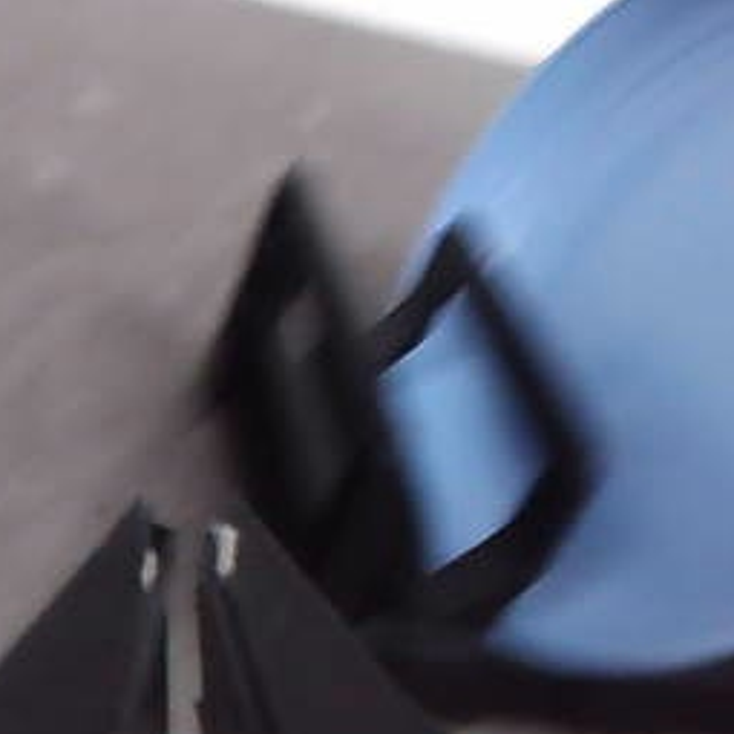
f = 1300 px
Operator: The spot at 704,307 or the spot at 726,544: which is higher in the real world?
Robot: spot at 704,307
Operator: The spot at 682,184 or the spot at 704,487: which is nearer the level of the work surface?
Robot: spot at 704,487
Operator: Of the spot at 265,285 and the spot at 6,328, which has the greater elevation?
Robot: spot at 265,285
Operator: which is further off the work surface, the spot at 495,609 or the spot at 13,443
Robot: spot at 495,609
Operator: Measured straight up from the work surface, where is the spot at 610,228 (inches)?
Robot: 3.3
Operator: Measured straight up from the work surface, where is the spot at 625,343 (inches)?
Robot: 2.6
